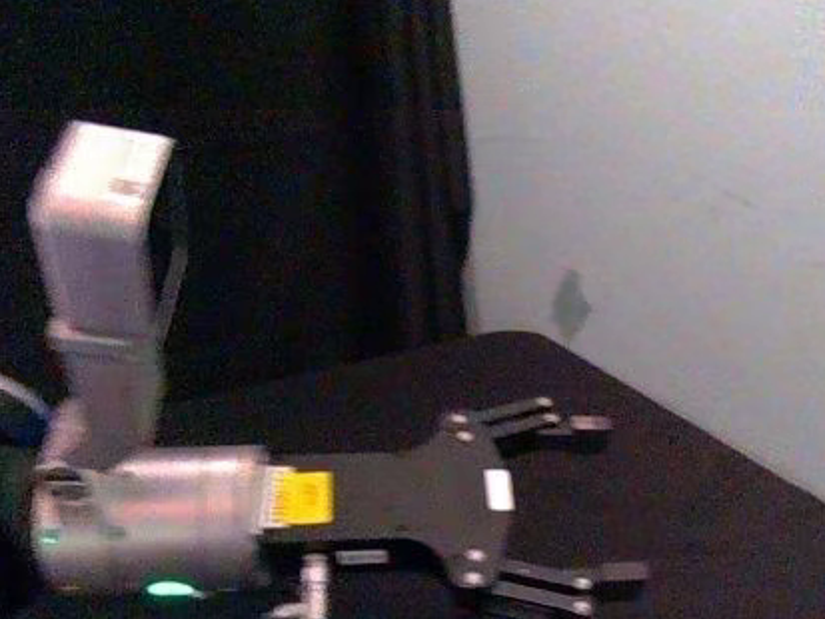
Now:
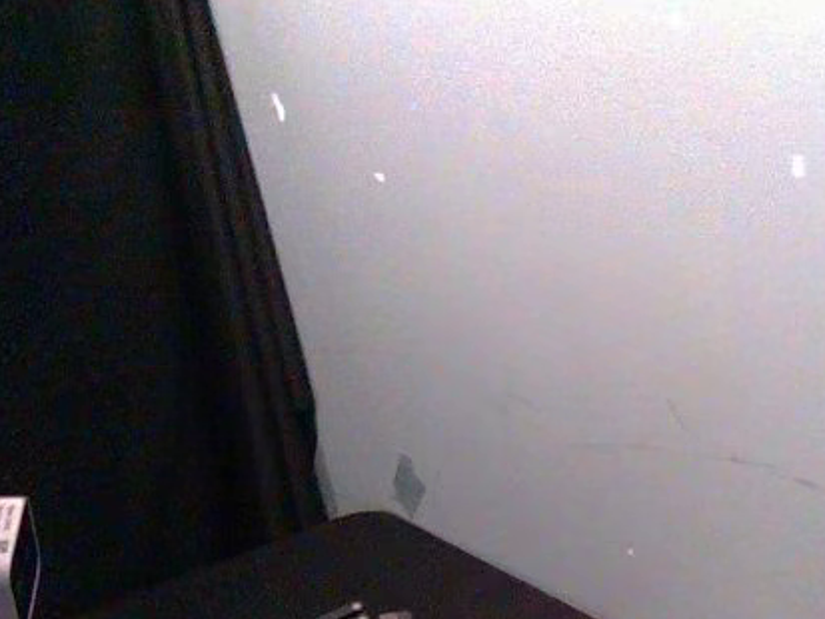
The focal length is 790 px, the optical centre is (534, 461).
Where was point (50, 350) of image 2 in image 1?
[199, 99]
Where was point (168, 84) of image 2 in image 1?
out of view
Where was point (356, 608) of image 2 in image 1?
[543, 403]
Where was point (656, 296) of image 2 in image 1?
out of view
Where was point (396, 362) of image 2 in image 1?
[581, 152]
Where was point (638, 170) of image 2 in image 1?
out of view
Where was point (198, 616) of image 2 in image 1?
[332, 409]
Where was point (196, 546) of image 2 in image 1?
[330, 344]
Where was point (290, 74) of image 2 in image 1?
out of view
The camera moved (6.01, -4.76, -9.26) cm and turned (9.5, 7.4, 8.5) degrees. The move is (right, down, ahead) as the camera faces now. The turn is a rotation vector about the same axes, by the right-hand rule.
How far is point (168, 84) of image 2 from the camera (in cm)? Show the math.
Same point in image 1: out of view, so can't triangulate
Depth ~ 85.3 cm
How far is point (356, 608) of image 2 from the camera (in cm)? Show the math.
Same point in image 1: (543, 403)
Lens distortion: small
With the camera's turn undone = (543, 403) rotated by (-9.5, -7.4, -8.5) degrees = (442, 541)
Parallax in x = 442 - 356 = 86 px
Pixels from centre = 442 - 534 = -92 px
Depth = (focal length * move right - pixels from centre * move ahead) / parallax = (790 * 6.01 - (-92) * (-9.26)) / 86 = (4747.9 - 851.92) / 86 = 3895.98 / 86 = 45.3 cm
